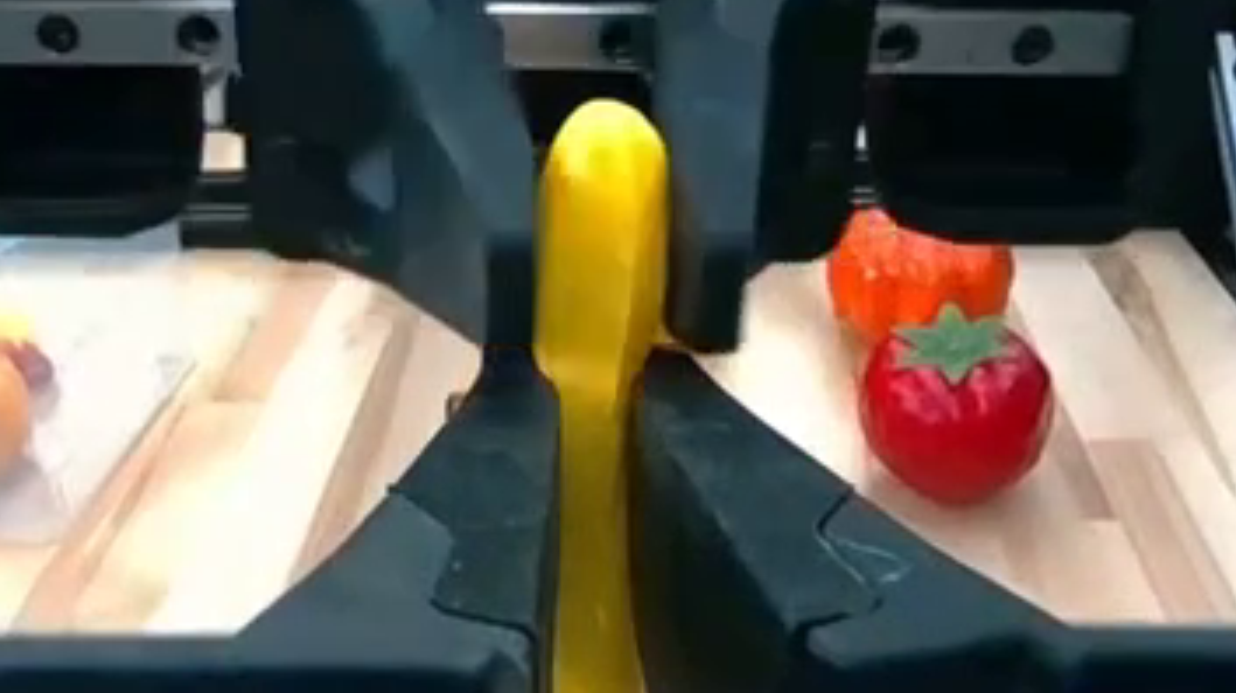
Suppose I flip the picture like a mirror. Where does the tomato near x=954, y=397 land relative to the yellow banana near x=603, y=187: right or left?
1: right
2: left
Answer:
2
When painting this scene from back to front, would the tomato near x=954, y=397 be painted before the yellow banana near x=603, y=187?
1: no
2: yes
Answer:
2
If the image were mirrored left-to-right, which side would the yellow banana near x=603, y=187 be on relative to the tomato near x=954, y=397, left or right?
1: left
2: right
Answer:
2
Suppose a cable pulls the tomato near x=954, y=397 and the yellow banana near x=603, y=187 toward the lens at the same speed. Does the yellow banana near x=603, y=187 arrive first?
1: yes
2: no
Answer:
1
